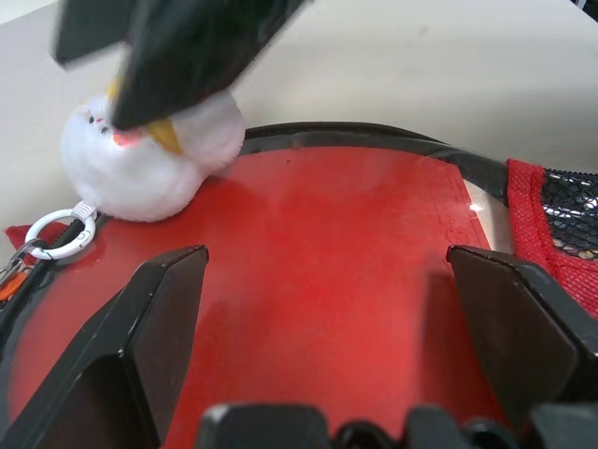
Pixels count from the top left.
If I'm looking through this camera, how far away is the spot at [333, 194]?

Depth: 5.5 in.

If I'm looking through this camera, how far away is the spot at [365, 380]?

Depth: 3.7 in.

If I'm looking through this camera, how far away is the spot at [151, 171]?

Depth: 5.2 in.

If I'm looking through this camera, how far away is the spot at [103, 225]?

Depth: 5.7 in.

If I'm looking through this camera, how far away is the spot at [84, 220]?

Depth: 5.5 in.

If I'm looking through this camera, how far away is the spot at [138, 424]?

Depth: 2.5 in.

